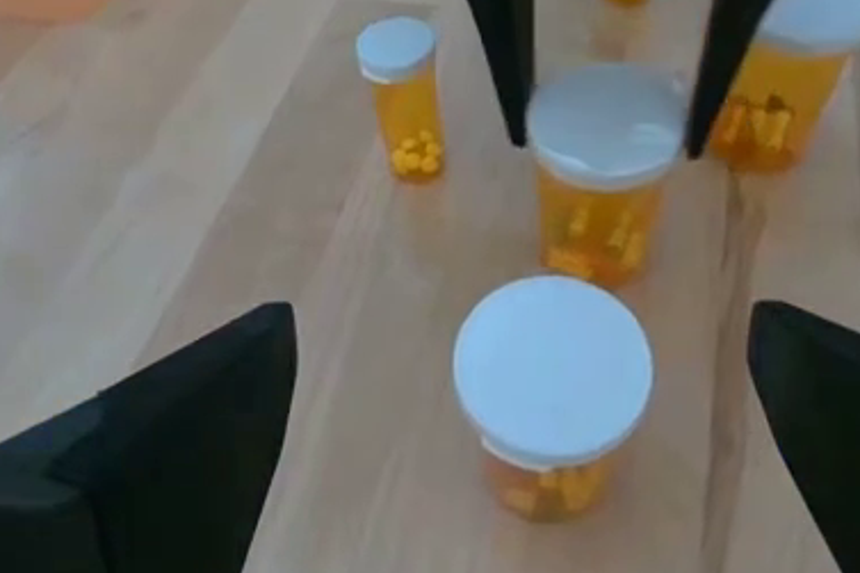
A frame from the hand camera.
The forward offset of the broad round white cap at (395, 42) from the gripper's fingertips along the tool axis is 15.3 cm.
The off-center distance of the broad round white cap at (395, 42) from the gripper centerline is 3.2 cm to the left.
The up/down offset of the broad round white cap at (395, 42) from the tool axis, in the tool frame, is 2.4 cm up.
